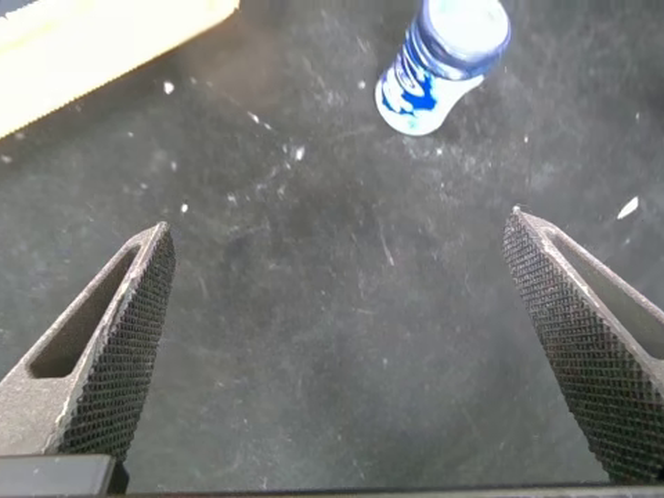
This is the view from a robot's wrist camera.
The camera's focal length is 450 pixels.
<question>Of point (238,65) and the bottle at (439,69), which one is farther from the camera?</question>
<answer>The more distant is point (238,65).</answer>
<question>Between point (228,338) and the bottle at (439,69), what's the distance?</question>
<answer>~183 mm</answer>
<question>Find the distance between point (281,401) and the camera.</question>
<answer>Estimated at 247 mm.</answer>
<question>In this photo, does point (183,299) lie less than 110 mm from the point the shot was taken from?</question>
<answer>No.</answer>
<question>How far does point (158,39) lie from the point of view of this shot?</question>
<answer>265 mm from the camera.</answer>
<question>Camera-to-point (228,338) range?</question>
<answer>Its depth is about 248 mm.</answer>
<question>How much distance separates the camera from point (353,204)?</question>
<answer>Close to 282 mm.</answer>
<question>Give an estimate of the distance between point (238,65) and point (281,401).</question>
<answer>The distance is about 211 mm.</answer>
